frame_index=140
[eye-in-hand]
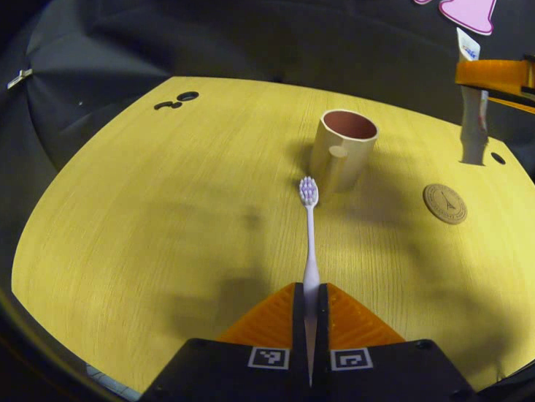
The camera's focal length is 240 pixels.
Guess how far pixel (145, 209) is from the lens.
~0.284 m
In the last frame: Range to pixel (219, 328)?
~0.198 m
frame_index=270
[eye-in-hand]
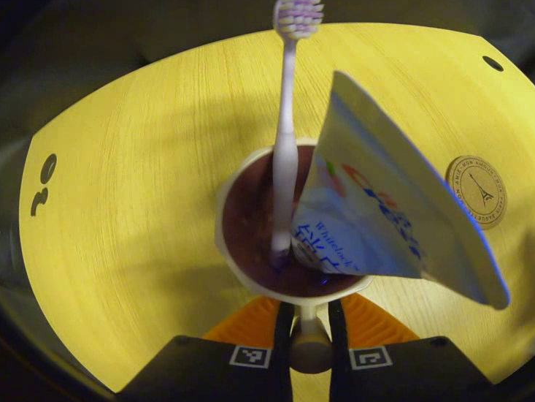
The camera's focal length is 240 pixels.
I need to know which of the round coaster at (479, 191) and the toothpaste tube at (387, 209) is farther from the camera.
The round coaster
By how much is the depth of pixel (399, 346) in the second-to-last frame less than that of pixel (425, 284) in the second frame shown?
0.103 m
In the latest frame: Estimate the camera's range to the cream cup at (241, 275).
~0.086 m
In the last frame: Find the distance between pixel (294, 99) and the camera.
~0.226 m
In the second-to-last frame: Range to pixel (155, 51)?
~0.449 m
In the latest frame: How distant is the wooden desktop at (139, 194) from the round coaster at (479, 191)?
~0.356 m
